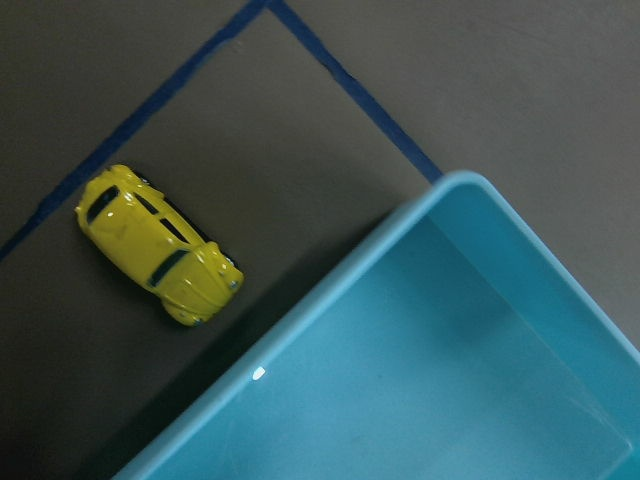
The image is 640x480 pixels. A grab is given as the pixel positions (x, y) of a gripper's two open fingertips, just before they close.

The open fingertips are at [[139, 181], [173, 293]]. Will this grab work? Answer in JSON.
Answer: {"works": false, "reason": "too_narrow"}

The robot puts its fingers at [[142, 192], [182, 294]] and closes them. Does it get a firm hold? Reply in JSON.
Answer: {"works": false, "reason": "too_narrow"}

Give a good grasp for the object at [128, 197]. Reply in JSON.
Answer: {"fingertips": [[123, 280], [202, 206]]}

